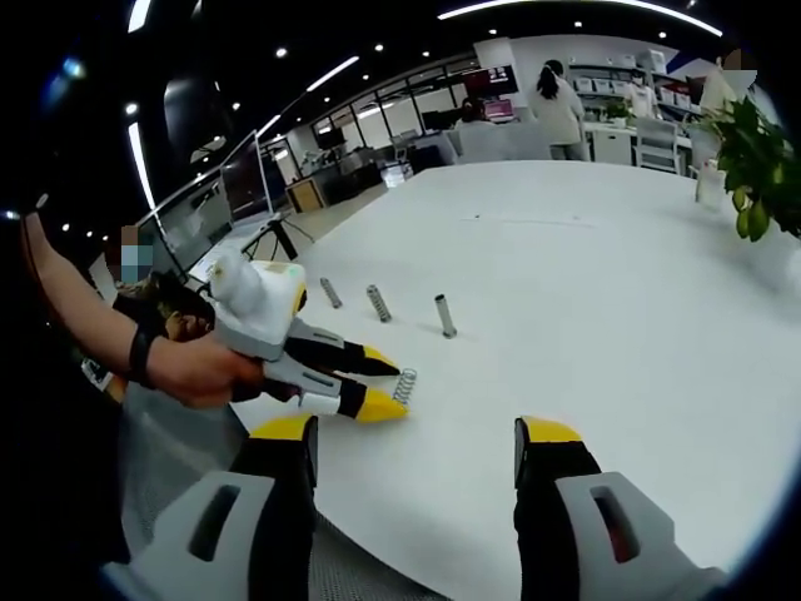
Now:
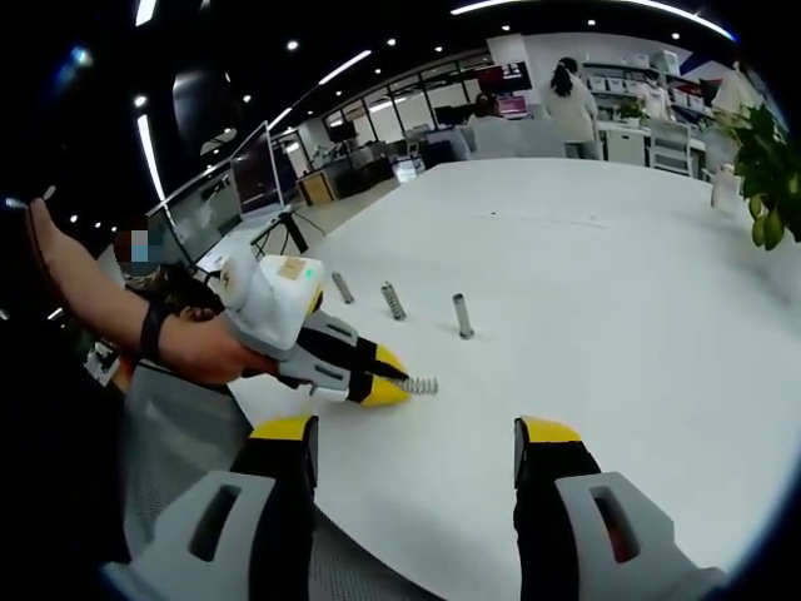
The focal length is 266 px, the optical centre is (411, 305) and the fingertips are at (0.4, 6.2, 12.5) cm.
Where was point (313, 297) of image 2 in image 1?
[297, 293]
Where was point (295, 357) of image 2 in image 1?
[283, 360]
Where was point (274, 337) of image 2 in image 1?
[262, 330]
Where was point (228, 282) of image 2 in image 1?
[219, 274]
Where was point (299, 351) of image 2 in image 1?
[287, 358]
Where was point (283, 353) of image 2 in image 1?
[272, 351]
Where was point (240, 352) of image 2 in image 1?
[230, 359]
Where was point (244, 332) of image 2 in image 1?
[233, 329]
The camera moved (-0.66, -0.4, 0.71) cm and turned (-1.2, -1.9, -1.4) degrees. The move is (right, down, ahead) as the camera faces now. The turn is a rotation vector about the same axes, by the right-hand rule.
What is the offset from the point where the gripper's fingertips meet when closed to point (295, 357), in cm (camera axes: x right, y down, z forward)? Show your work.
In image 1: (283, 360)
Lens distortion: small
Without the rotation = (283, 360) rotated by (1.2, 1.9, 1.4) degrees = (293, 350)
Disparity in y = 350 - 357 = -7 px, too small to triangulate
Depth ≈ 20.6 cm
Right of the camera ≈ -9.8 cm
Down from the camera ≈ 4.4 cm
Offset = (right, down, depth) - fingertips = (-9.8, 4.4, 20.6) - (0.4, 6.2, 12.5) = (-10.2, -1.8, 8.1) cm
Between the fingers? no
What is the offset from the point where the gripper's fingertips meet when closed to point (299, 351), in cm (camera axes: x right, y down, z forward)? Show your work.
In image 1: (287, 358)
Lens distortion: small
Without the rotation = (287, 358) rotated by (1.2, 1.9, 1.4) degrees = (297, 349)
Disparity in x = 297 - 299 = -2 px, too small to triangulate
Depth ≈ 21.3 cm
Right of the camera ≈ -9.6 cm
Down from the camera ≈ 3.9 cm
Offset = (right, down, depth) - fingertips = (-9.6, 3.9, 21.3) - (0.4, 6.2, 12.5) = (-10.0, -2.3, 8.8) cm
Between the fingers? no
